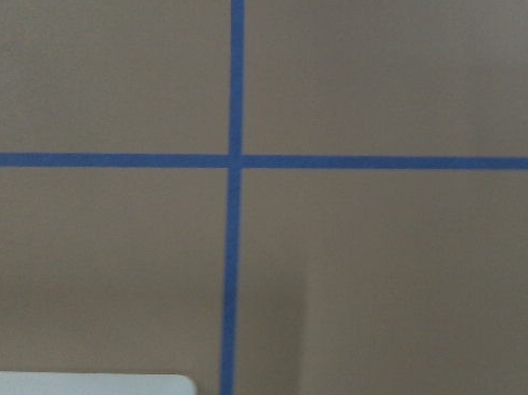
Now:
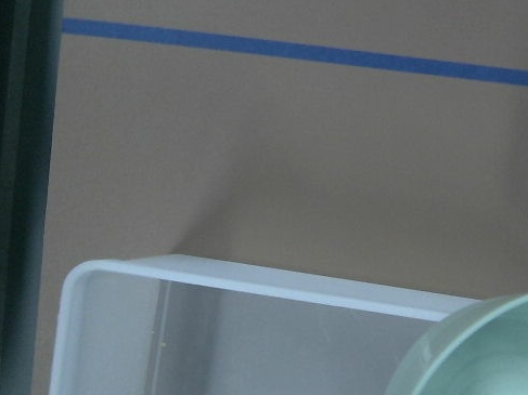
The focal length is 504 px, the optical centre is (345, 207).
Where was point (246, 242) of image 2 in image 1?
out of view
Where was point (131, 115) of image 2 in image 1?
out of view
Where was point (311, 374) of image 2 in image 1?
out of view
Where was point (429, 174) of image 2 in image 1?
out of view
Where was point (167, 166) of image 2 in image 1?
out of view
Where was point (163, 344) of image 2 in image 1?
out of view
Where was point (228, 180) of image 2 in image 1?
out of view
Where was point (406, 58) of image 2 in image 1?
out of view
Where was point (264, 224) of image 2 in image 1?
out of view
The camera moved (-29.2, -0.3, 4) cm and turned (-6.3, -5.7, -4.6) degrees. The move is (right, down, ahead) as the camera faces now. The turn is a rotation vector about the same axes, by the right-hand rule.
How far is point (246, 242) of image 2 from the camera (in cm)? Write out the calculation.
Same point in image 1: out of view, so can't triangulate
Estimated depth: about 32.4 cm
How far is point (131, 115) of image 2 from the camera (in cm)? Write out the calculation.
Same point in image 1: out of view, so can't triangulate
Estimated depth: about 31.9 cm
